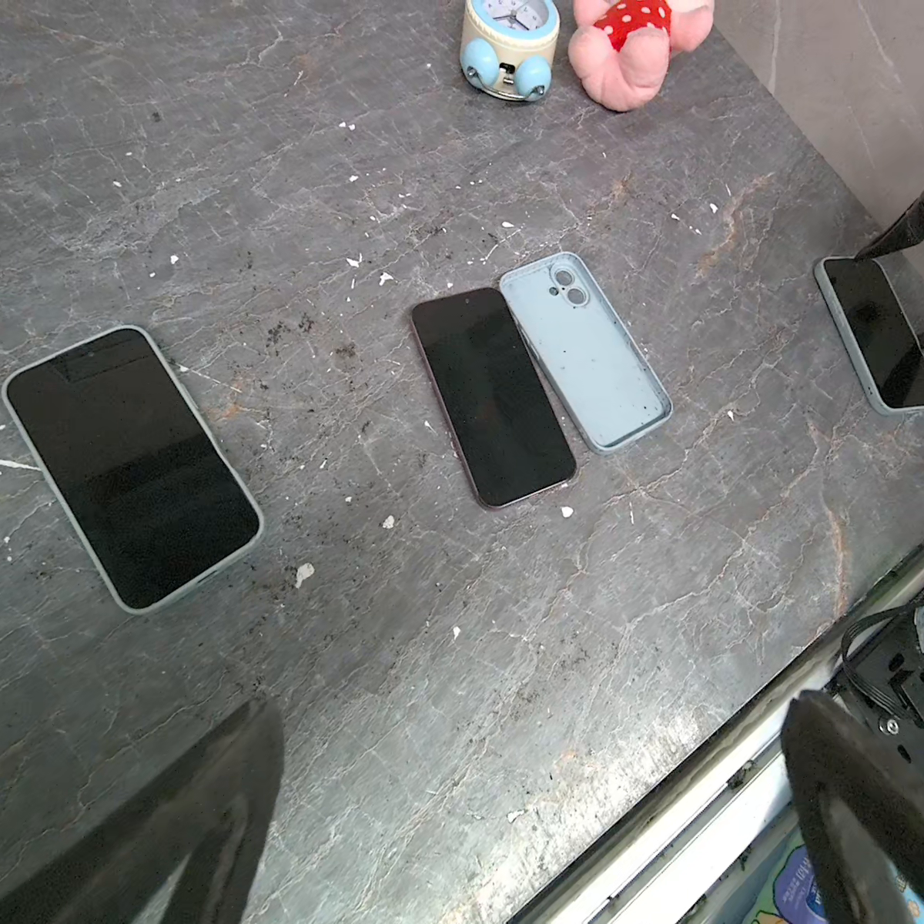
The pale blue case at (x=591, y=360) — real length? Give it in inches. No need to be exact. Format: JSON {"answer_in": 6}
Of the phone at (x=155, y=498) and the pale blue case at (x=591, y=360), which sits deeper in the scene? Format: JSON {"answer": "pale blue case"}
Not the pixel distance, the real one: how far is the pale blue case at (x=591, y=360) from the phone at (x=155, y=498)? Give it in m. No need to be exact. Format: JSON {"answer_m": 0.28}
